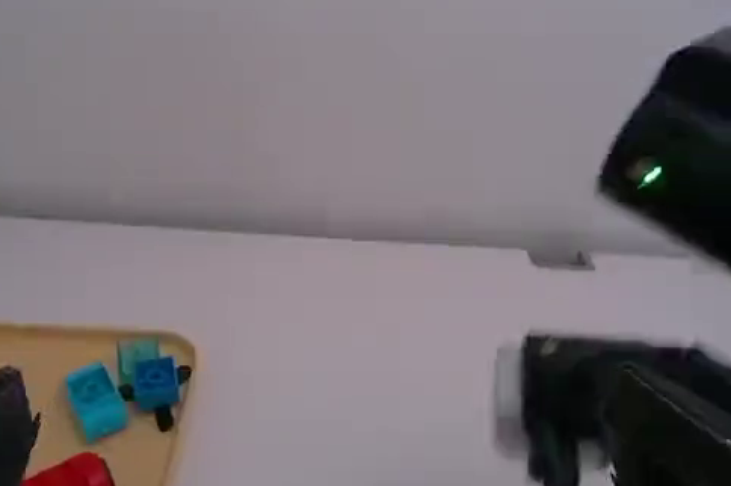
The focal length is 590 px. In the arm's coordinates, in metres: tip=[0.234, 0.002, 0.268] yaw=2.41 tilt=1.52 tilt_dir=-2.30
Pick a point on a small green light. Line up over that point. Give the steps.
Small green light: at (648, 175)
Where the gripper would land: below the picture
Gap right in the picture ~ 0.111 m
Gap up in the picture ~ 0.108 m
Picture right, in the arm's axes = (cos(yaw), sin(yaw)) = (cos(2.41), sin(2.41)) = (-0.744, 0.668)
Picture up, in the arm's axes = (-sin(yaw), cos(yaw)) = (-0.668, -0.744)
Move = gap right * picture right + gap up * picture up = 0.111 * (-0.744, 0.668) + 0.108 * (-0.668, -0.744) = (-0.155, -0.006) m
Goal = tip + move = (0.234, 0.002) + (-0.155, -0.006) = (0.079, -0.004) m
Distance to move = sqrt((-0.155)**2 + (-0.006)**2) = 0.155 m
Lined up already (within 0.02 m)? 0.155 >= 0.02, so no
